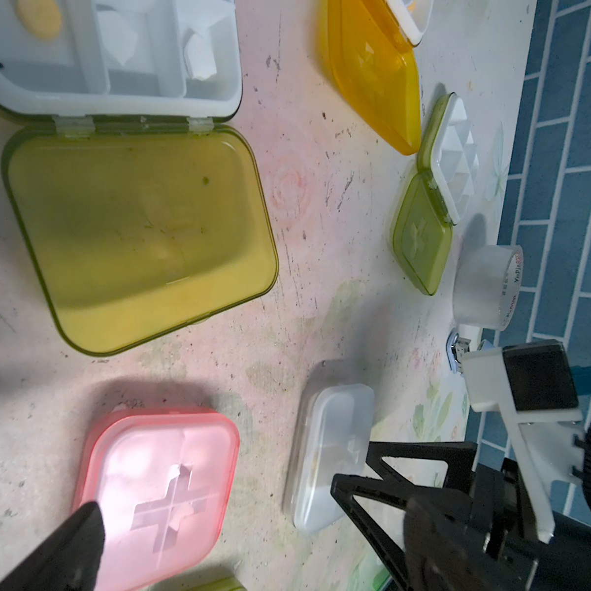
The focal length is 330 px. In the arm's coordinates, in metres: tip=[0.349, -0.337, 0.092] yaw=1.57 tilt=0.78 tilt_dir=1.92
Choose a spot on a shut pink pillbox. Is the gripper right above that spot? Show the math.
Shut pink pillbox: pixel (156, 491)
Spot straight below the gripper: (156, 421)
Offset right in the picture ≈ -0.003 m
Offset up in the picture ≈ -0.027 m
Picture right, in the arm's axes = (cos(yaw), sin(yaw)) = (cos(1.57), sin(1.57)) = (0.001, 1.000)
Picture up, in the arm's axes = (-sin(yaw), cos(yaw)) = (-1.000, 0.001)
Move = offset right × picture right + offset up × picture up = -0.003 × (0.001, 1.000) + (-0.027) × (-1.000, 0.001) = (0.027, -0.003) m
Target = tip + move = (0.349, -0.337) + (0.027, -0.003) = (0.376, -0.340) m
Length of the move = √(0.027² + (-0.003)²) = 0.027 m
Lined up (within 0.02 m)? 0.027 ≥ 0.02, so no
